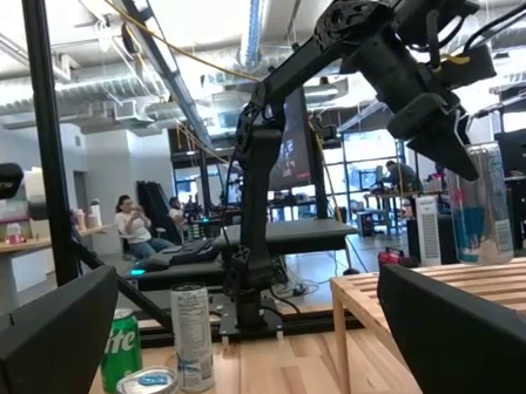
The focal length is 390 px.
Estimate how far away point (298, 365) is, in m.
0.623
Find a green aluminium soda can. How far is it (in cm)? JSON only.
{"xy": [121, 359], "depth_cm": 58.1}
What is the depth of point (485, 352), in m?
0.070
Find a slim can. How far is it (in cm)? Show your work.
Location: (479, 195)
Edge pixels: (471, 146), (487, 264)
Apparent size = sqrt((487 - 471)^2 + (264 - 146)^2) = 119 px
Real size ≈ 13.3 cm
Distance = focal length * real size / apparent size = 390 * 13.3 / 119 = 43.6 cm
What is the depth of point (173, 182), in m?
5.077
